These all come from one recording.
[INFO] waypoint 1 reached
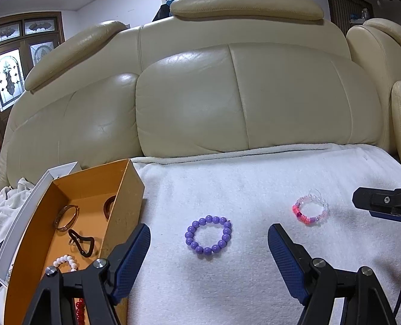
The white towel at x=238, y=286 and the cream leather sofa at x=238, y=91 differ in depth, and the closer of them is the white towel.
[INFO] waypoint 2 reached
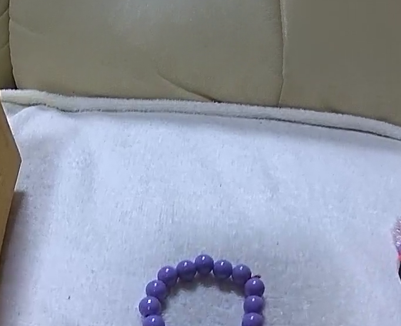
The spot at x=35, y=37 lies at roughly 29.8 centimeters from the camera.
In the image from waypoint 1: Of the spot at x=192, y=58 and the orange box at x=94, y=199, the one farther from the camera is the spot at x=192, y=58.
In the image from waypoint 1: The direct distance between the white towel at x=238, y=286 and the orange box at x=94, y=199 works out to 28.4 centimeters.
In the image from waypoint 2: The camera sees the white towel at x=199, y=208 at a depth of 20.5 centimeters.
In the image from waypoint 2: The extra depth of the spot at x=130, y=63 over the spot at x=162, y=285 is 14.1 centimeters.
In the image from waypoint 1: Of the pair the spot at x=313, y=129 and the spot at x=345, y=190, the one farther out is the spot at x=313, y=129.
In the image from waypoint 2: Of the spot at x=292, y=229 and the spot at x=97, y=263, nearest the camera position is the spot at x=97, y=263.
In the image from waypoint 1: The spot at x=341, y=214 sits 19.4 centimeters from the camera.
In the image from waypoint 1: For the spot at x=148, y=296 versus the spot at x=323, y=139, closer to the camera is the spot at x=148, y=296.
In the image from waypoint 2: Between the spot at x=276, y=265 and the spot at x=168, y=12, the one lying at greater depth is the spot at x=168, y=12.
